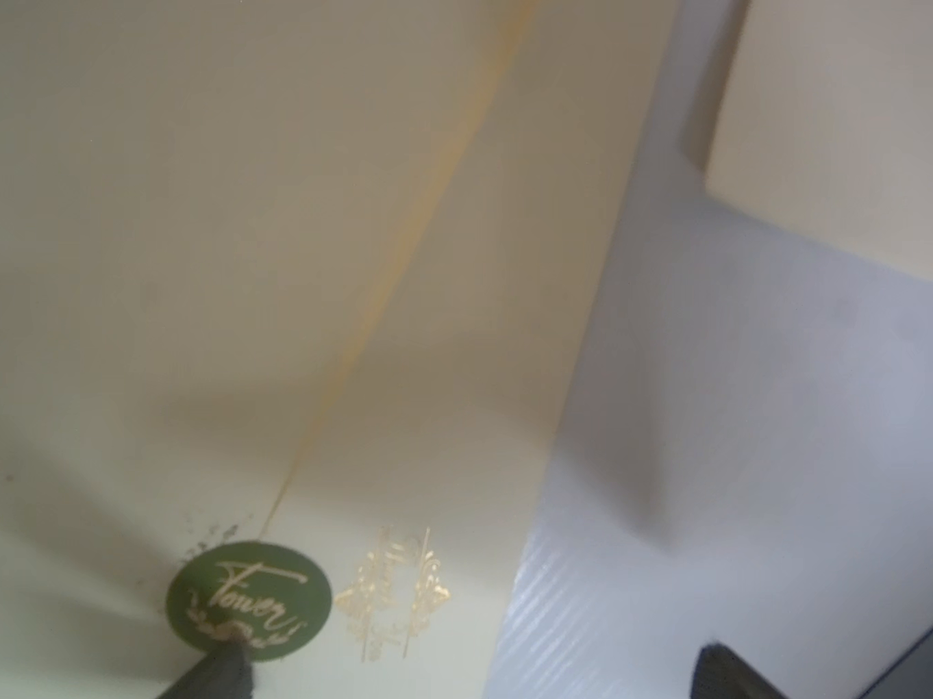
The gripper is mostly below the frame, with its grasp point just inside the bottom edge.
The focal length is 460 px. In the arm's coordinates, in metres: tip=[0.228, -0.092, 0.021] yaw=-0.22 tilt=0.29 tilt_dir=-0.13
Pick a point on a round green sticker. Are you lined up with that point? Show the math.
Round green sticker: pixel (253, 591)
Spot straight below the gripper: (455, 607)
Error right in the picture ≈ -0.041 m
Error up in the picture ≈ 0.015 m
Picture right, in the arm's axes = (cos(yaw), sin(yaw)) = (cos(-0.22), sin(-0.22)) = (0.976, -0.218)
Picture up, in the arm's axes = (-sin(yaw), cos(yaw)) = (0.218, 0.976)
Move = error right × picture right + error up × picture up = -0.041 × (0.976, -0.218) + 0.015 × (0.218, 0.976) = (-0.037, 0.024) m
Goal = tip + move = (0.228, -0.092) + (-0.037, 0.024) = (0.191, -0.068) m
Length of the move = √((-0.037)² + 0.024²) = 0.044 m
Lined up (within 0.02 m)? 0.044 ≥ 0.02, so no
